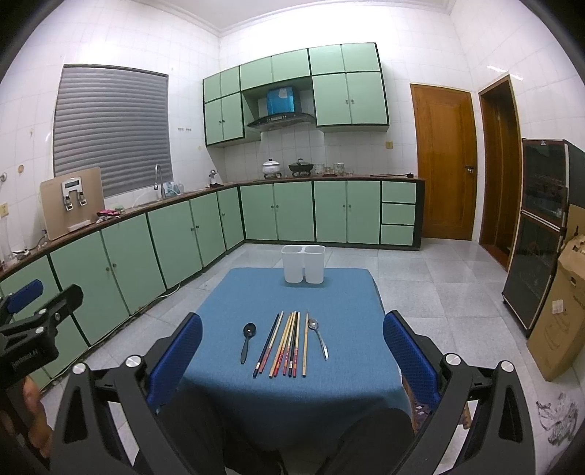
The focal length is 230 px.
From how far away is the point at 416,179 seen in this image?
6.473 feet

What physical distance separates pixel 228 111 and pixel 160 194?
4.531 ft

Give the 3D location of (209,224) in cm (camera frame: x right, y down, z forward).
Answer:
(-86.5, -25.6, 221.8)

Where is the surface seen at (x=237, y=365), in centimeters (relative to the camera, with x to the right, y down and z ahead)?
(-13.0, 27.3, 46.5)

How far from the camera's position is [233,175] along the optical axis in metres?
3.231

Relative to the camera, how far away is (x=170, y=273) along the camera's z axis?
175.6 centimetres

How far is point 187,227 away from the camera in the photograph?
6.310ft

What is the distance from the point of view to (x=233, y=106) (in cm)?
240.5

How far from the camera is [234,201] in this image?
264.9 cm

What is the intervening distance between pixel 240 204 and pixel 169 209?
3.775 feet

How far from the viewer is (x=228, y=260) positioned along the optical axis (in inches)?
95.12

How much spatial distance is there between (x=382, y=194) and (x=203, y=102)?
267.9cm

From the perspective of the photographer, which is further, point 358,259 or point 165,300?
point 358,259

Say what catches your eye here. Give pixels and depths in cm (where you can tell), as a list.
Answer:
- dark cabinet (537, 247)
- cardboard box (559, 314)
- metal spoon (317, 334): 55.7 cm
- white two-compartment holder (303, 263): 79.2 cm
- blue cloth (339, 292): 74.4 cm
- black spoon (248, 334): 56.0 cm

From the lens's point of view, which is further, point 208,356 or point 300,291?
point 300,291

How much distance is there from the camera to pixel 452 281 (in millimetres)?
1580

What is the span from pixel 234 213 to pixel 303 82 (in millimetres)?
1850

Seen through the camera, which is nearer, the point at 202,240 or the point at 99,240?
the point at 99,240
